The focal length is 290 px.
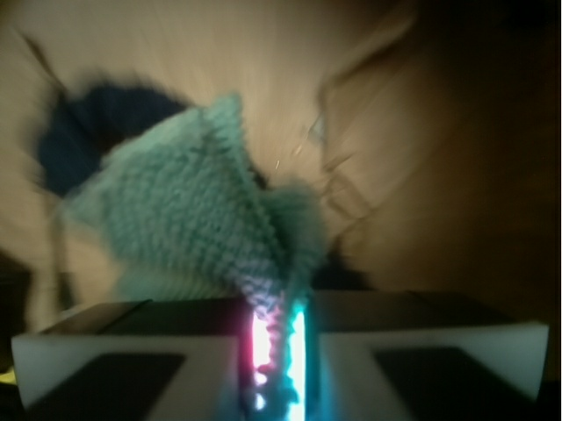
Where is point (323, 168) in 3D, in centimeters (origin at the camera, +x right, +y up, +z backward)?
(2.1, 1.7, -10.9)

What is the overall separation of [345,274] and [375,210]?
0.028 meters

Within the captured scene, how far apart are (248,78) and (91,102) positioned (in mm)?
58

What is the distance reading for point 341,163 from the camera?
0.109 metres

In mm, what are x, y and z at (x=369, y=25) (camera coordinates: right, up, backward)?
(37, 69, -101)

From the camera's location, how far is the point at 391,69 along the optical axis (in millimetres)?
107

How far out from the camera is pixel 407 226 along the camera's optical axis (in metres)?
0.114

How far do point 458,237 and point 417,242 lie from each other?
0.68 inches

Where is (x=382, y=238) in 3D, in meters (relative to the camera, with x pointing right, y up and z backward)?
(0.046, -0.009, -0.114)

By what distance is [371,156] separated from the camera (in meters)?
0.110

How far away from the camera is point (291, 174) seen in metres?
0.110

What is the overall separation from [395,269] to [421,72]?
7.8 centimetres

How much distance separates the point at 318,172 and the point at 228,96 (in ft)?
0.141

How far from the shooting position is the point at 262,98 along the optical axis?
0.342ft

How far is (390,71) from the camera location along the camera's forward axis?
0.107 metres

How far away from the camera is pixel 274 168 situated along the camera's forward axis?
109 millimetres

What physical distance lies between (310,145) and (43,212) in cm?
10.4

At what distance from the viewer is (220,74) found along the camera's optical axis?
102 mm
